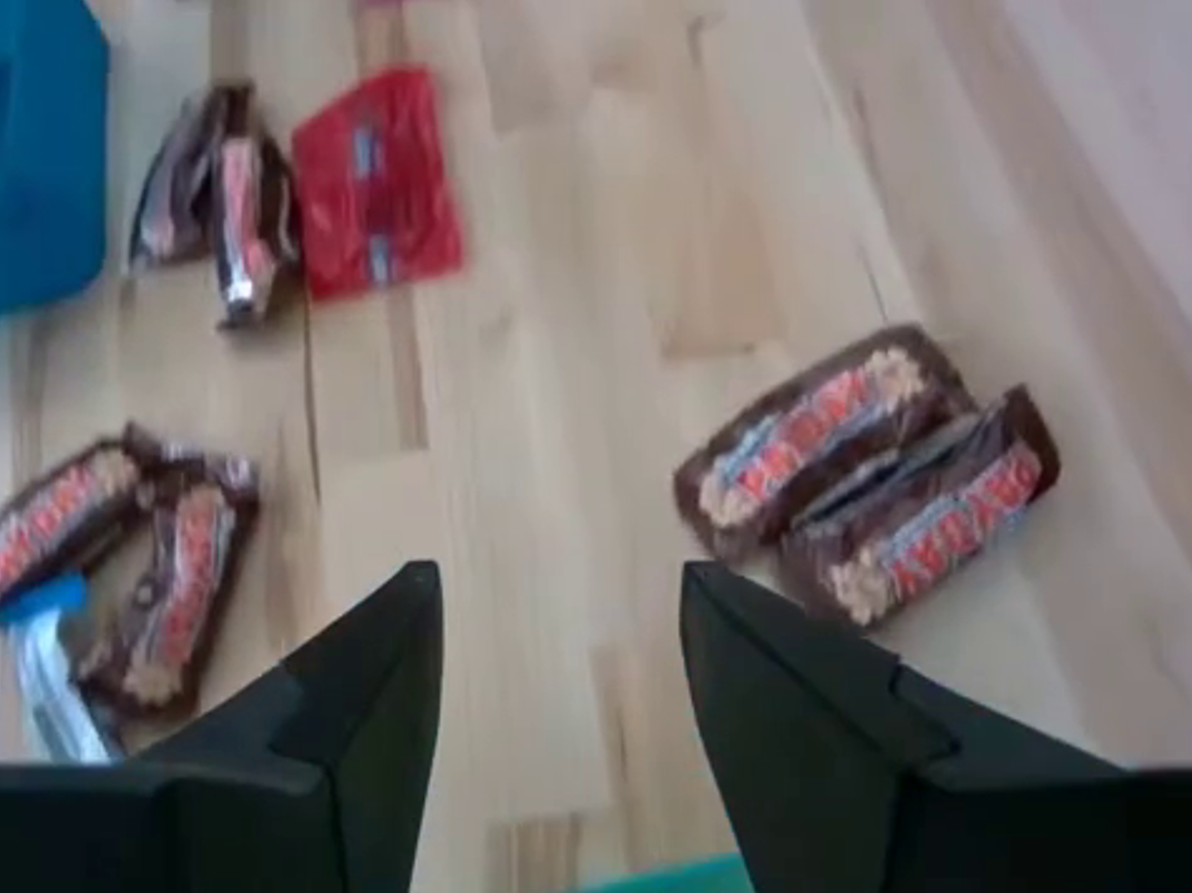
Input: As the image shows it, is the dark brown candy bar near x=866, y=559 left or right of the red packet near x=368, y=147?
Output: right
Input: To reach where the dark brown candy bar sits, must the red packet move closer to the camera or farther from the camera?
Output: closer
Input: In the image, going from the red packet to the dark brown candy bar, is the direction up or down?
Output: down
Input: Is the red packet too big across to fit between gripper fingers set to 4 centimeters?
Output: yes
